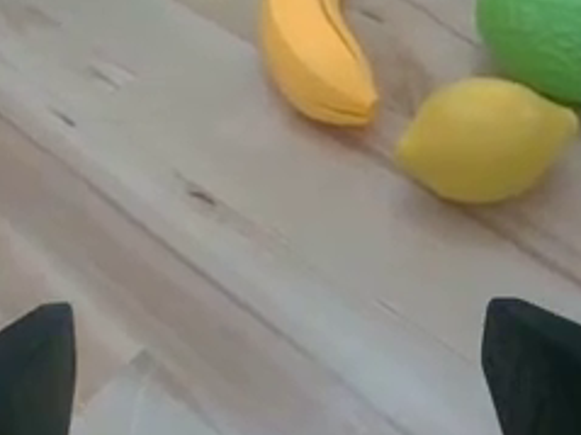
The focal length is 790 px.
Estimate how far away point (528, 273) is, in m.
0.268
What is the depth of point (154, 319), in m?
0.279
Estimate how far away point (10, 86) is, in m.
0.359
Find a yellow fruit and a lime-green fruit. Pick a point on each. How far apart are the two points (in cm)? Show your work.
Yellow fruit: at (487, 137), depth ~ 26.2 cm
Lime-green fruit: at (570, 23), depth ~ 27.9 cm
Offset across the image ~ 5.5 cm
Depth offset = 27.9 - 26.2 = 1.7 cm
Distance = sqrt(offset across the image**2 + depth offset**2) = sqrt(5.5**2 + 1.7**2) = 5.8 cm
